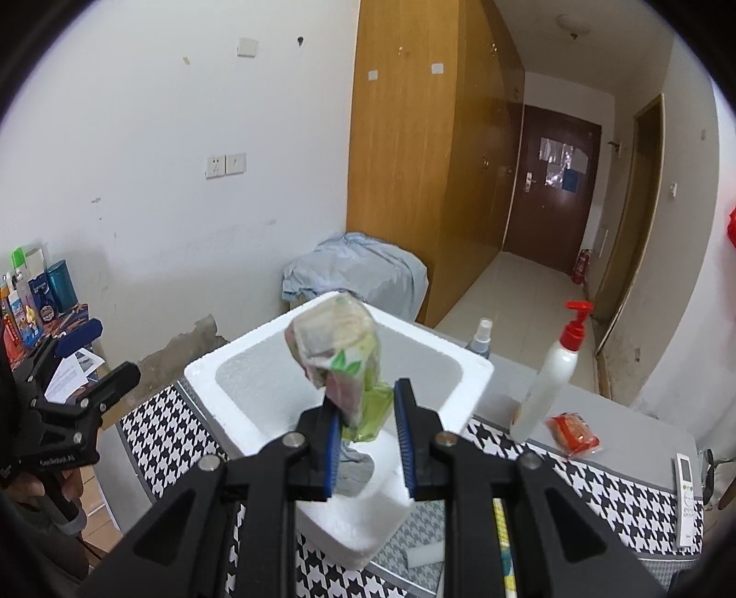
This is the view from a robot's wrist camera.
Pixel x=182, y=433 sits 0.29 m from the camera.
Pixel x=368, y=106 sits 1.20 m from the camera.
Pixel x=581, y=463 sits 0.26 m from the camera.
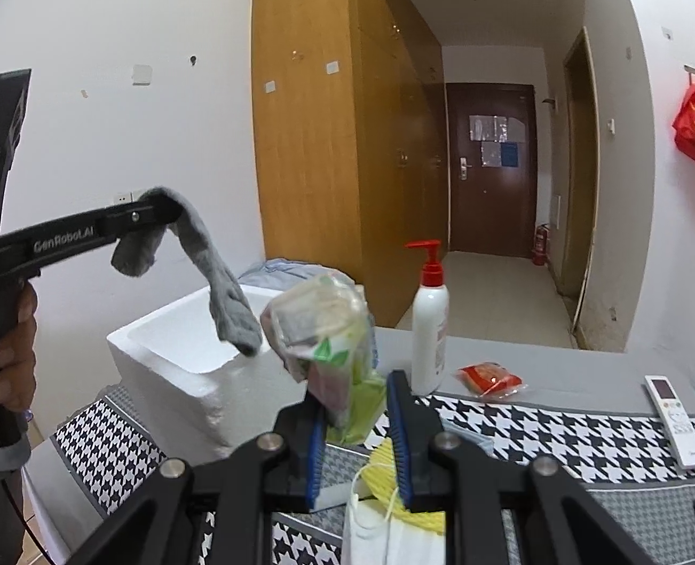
Pixel x=314, y=185 sits 1.53 m from the camera.
Pixel x=242, y=50 sits 1.34 m from the camera.
Pixel x=466, y=93 sits 3.12 m from the camera.
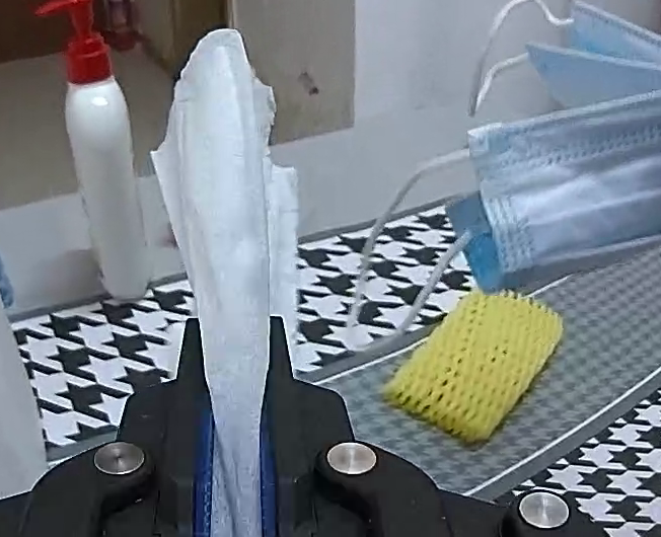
Pixel x=623, y=457 sits 0.30 m from the camera.
Pixel x=483, y=162 sits 0.17 m from the camera.
Pixel x=203, y=122 sits 0.13 m from the camera.
